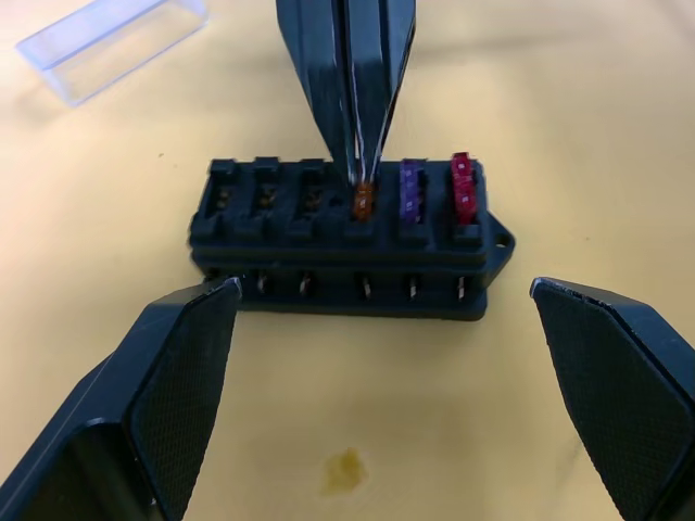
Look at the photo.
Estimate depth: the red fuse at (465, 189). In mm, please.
118 millimetres.
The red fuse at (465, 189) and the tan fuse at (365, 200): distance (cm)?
2.8 centimetres.
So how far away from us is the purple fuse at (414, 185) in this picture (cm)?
12.5 centimetres.
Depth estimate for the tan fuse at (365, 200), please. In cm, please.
12.1 centimetres.
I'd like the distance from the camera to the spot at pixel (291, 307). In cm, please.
13.9 centimetres.
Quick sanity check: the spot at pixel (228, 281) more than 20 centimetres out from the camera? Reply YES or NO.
NO.
